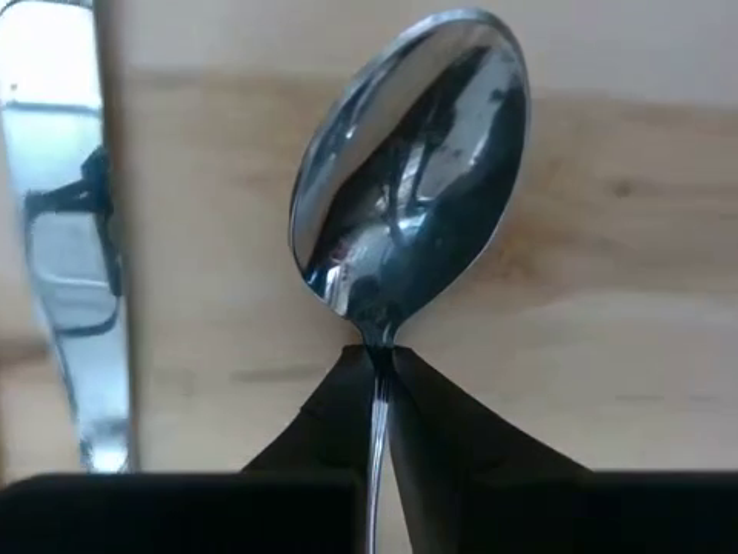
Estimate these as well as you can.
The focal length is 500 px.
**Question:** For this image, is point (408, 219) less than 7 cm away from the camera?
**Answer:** no

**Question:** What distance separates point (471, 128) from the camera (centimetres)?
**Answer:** 9.1 cm

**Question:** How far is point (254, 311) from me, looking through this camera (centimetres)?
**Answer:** 11.0 cm

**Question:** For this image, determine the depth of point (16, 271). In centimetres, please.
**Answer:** 10.2 cm

